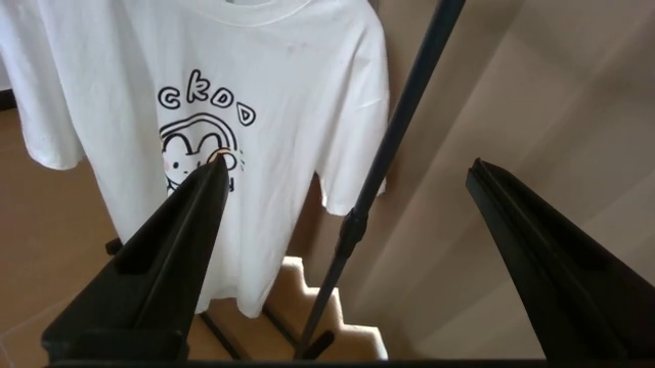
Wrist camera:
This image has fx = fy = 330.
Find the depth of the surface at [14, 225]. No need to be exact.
about 115 cm
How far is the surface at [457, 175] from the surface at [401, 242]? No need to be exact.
about 28 cm
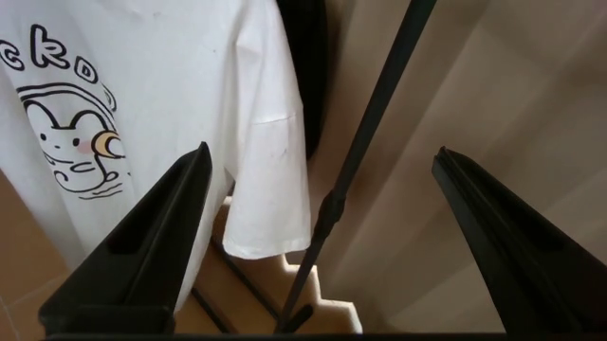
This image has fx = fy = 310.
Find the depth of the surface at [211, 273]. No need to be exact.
about 108 cm
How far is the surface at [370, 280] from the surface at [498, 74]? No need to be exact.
about 75 cm
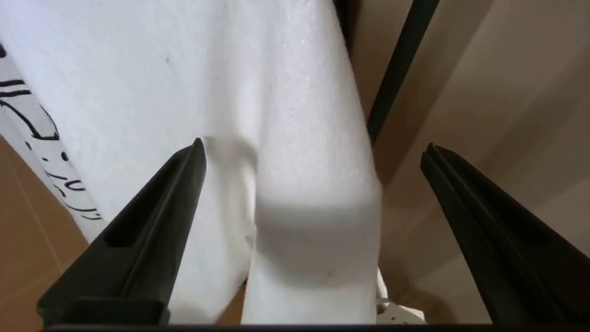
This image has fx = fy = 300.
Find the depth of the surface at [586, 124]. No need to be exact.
about 41 cm
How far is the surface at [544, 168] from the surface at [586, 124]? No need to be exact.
about 10 cm
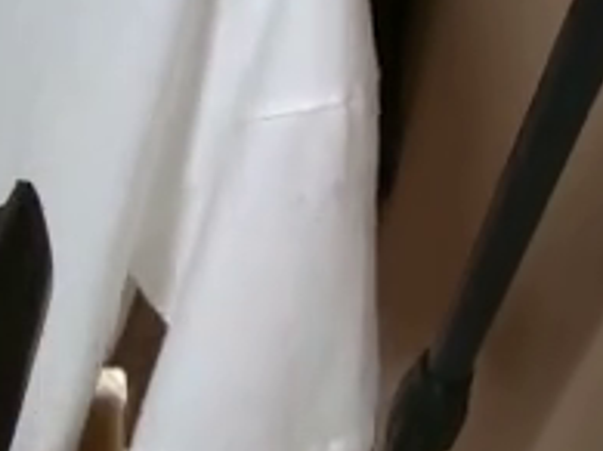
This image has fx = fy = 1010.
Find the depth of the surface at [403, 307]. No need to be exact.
about 85 cm
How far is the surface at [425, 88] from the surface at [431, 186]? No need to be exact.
about 9 cm
